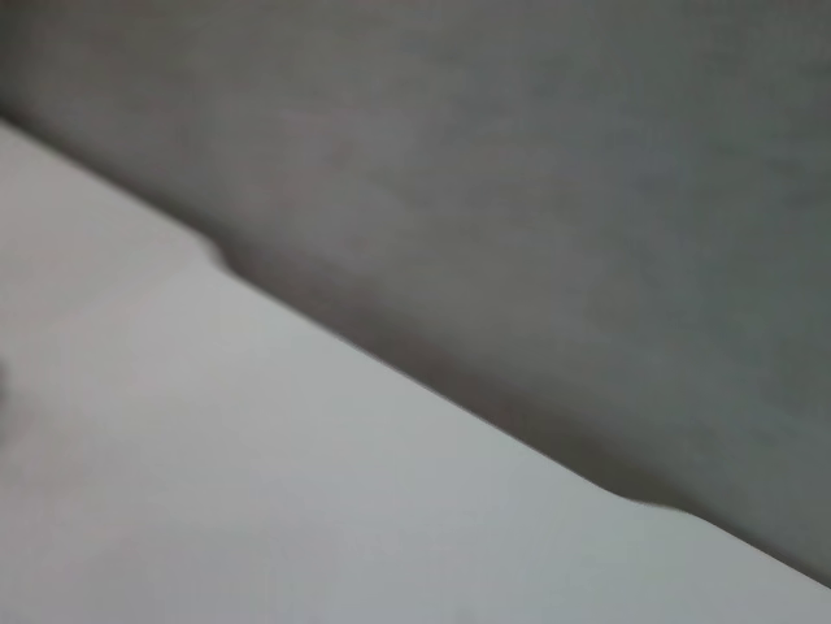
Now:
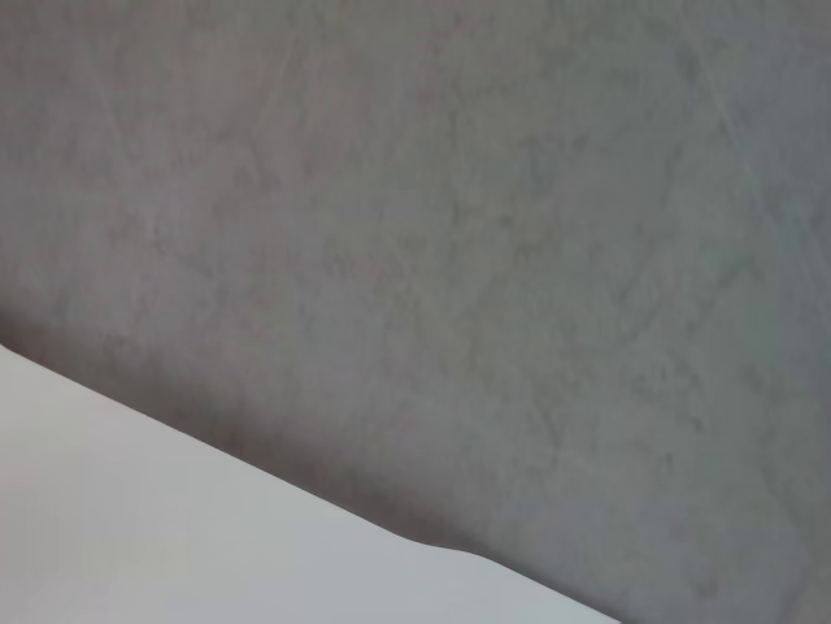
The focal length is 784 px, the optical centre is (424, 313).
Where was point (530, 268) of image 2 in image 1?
[748, 212]
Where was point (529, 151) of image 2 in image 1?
[761, 73]
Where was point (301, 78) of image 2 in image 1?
out of view
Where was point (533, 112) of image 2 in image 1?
[771, 25]
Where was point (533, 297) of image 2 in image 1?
[747, 244]
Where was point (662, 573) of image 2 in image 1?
out of view
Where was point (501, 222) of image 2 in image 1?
[717, 157]
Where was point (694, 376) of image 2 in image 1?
out of view
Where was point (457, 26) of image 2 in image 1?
out of view
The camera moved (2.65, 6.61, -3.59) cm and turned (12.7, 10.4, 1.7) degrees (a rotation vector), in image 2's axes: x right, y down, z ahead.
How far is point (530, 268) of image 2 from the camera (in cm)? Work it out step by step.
Same point in image 1: (748, 212)
Lens distortion: small
Without the rotation = (748, 212) rotated by (-12.7, -10.4, -1.7) degrees = (589, 381)
Disparity in y = 381 - 268 = 113 px
Pixels from centre = 381 - 313 = 68 px
Depth = (focal length · move down - pixels from centre · move ahead) / disparity = (784 · 6.61 - 68 · (-3.59)) / 113 = (5182.24 - (-244.12)) / 113 = 5426.36 / 113 = 48.0 cm
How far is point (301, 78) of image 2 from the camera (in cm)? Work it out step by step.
Same point in image 1: out of view, so can't triangulate
Depth ≈ 50.8 cm
